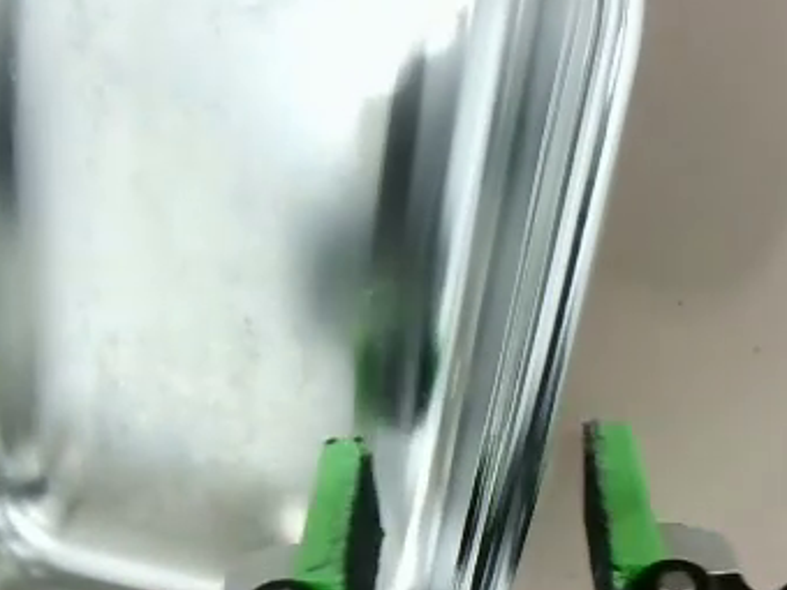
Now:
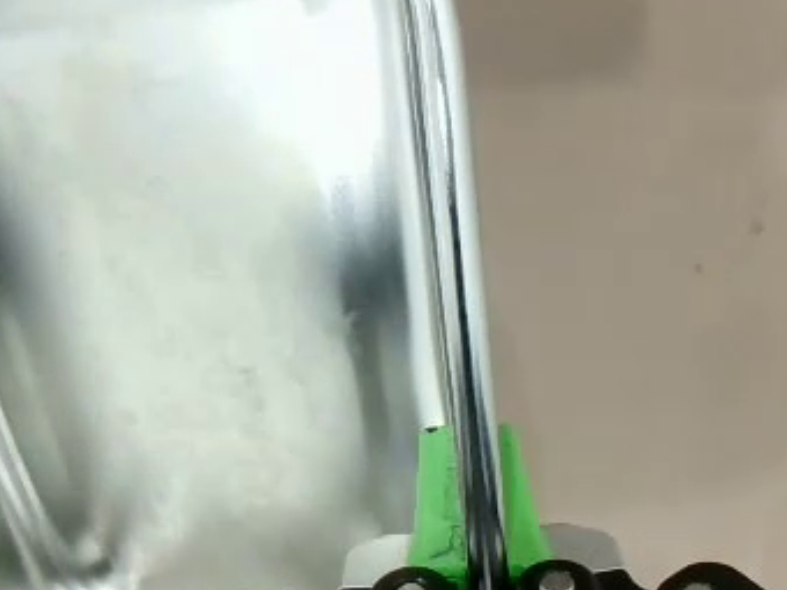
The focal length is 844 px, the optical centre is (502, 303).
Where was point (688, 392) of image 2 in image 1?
out of view
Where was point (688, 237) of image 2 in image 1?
[758, 564]
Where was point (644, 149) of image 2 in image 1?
[739, 443]
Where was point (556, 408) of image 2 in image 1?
out of view
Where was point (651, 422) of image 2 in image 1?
out of view
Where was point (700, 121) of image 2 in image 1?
out of view
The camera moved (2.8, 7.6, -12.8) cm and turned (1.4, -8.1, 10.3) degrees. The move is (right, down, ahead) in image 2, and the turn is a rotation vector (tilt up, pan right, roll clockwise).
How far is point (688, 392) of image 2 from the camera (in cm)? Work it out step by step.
In image 1: out of view, so can't triangulate
Depth ≈ 32.9 cm
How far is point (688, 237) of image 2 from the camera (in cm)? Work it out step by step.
In image 1: (758, 564)
Lens distortion: too large to triangulate
Depth ≈ 30.1 cm
